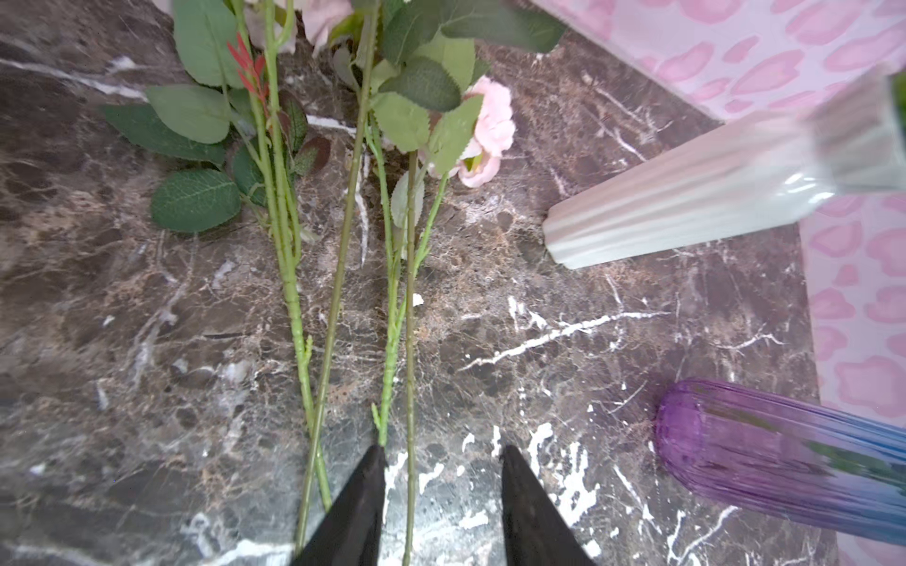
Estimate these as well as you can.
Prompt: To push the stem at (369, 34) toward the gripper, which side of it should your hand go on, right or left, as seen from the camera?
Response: left

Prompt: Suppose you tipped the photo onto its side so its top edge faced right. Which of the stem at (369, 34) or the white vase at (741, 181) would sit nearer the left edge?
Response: the white vase

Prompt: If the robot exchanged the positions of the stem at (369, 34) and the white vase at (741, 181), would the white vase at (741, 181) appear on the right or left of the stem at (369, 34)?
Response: left

